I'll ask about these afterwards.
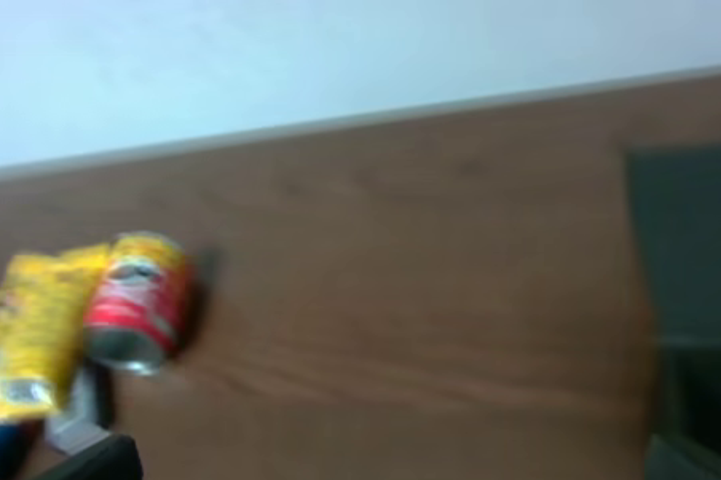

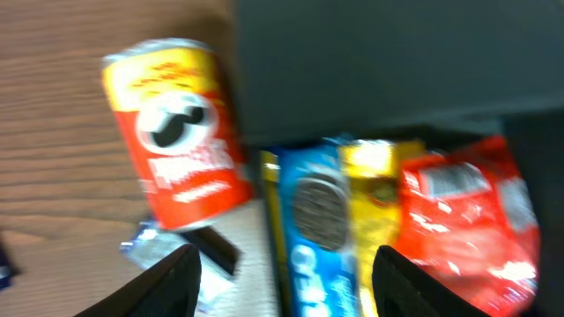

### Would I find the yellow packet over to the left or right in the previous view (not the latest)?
Left

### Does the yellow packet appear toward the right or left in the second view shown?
Right

